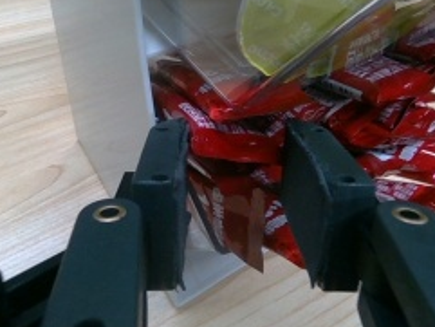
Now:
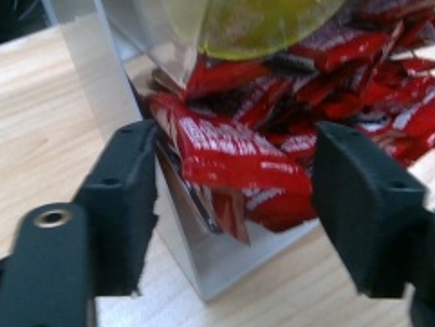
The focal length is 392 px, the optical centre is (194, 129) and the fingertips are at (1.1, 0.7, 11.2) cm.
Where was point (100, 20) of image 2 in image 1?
[132, 3]
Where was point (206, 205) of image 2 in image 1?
[213, 223]
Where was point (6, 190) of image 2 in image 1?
out of view
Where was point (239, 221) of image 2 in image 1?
[252, 245]
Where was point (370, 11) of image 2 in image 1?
[410, 44]
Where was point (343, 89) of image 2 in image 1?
[372, 120]
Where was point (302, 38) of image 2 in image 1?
[347, 65]
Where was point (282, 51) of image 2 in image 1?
[326, 75]
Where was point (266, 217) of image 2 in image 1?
[285, 246]
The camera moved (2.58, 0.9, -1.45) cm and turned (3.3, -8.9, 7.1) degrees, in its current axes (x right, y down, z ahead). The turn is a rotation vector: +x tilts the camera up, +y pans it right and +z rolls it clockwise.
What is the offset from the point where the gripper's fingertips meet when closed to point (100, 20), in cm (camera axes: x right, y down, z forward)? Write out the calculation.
Same point in image 1: (132, 3)
Lens distortion: small
Without the rotation = (132, 3) rotated by (-3.3, 8.9, -7.1) degrees = (181, 34)
Shift in x = 181 - 100 = 81 px
Pixels from centre = 181 - 194 = -13 px
Depth = (focal length * move right - pixels from centre * move ahead) / shift = (392 * 2.58 - (-13) * (-1.45)) / 81 = (1011.36 - 18.85) / 81 = 992.51 / 81 = 12.3 cm
Right of the camera = (x - centre x) * depth / focal length = (100 - 194) * 12.3 / 392 = -2.9 cm
Down from the camera = (y - centre y) * depth / focal length = (20 - 129) * 12.3 / 392 = -3.4 cm
Offset = (right, down, depth) - fingertips = (-2.9, -3.4, 12.3) - (1.1, 0.7, 11.2) = (-4.0, -4.1, 1.1) cm
Between the fingers? no
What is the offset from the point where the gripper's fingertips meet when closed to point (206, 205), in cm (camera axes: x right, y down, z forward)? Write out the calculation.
Same point in image 1: (213, 223)
Lens distortion: small
Without the rotation = (213, 223) rotated by (-3.3, 8.9, -7.1) degrees = (289, 243)
Shift in x = 289 - 206 = 83 px
Pixels from centre = 289 - 194 = 95 px
Depth = (focal length * move right - pixels from centre * move ahead) / shift = (392 * 2.58 - 95 * (-1.45)) / 83 = (1011.36 - (-137.75)) / 83 = 1149.11 / 83 = 13.8 cm
Right of the camera = (x - centre x) * depth / focal length = (206 - 194) * 13.8 / 392 = 0.4 cm
Down from the camera = (y - centre y) * depth / focal length = (205 - 129) * 13.8 / 392 = 2.7 cm
Offset = (right, down, depth) - fingertips = (0.4, 2.7, 13.8) - (1.1, 0.7, 11.2) = (-0.7, 2.0, 2.6) cm
Between the fingers? no
